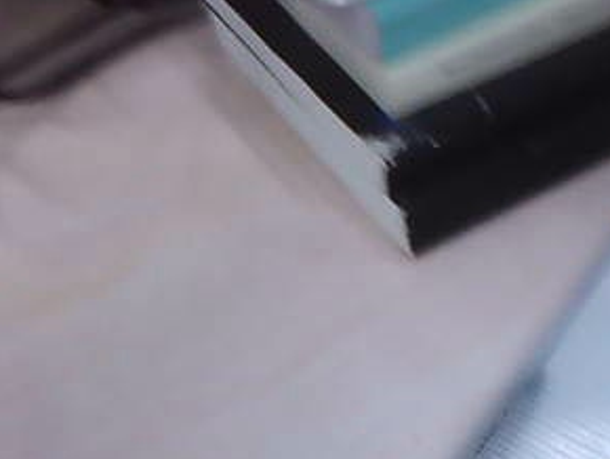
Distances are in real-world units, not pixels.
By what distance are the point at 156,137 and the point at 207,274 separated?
0.111 meters

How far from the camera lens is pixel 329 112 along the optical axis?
450 mm

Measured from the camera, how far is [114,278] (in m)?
0.466

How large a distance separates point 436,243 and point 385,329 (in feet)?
0.175

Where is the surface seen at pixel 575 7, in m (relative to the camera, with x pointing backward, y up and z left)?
(-0.451, 0.105, -0.127)

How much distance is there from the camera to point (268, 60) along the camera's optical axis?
50.1 centimetres

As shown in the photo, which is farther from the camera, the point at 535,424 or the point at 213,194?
the point at 213,194

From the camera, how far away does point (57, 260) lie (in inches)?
18.97

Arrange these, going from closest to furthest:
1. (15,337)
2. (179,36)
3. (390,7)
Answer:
(390,7)
(15,337)
(179,36)

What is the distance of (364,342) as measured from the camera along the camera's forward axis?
41.1 cm

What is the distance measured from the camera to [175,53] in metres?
0.590

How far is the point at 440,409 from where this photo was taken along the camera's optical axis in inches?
14.87

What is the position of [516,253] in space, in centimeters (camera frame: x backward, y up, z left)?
(-43.2, -1.0, -9.6)

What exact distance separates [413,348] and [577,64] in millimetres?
159

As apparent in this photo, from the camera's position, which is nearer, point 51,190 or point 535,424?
point 535,424

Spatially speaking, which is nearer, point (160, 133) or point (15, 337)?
point (15, 337)

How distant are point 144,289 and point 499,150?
17.6 cm

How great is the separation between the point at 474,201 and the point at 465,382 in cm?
9.6

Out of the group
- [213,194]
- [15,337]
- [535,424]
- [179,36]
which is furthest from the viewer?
[179,36]

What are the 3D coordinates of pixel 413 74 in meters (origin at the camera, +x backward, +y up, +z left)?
(-0.431, 0.068, -0.048)

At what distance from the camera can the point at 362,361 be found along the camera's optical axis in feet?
1.325

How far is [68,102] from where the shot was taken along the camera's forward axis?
0.573m

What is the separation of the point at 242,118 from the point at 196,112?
1.07 inches
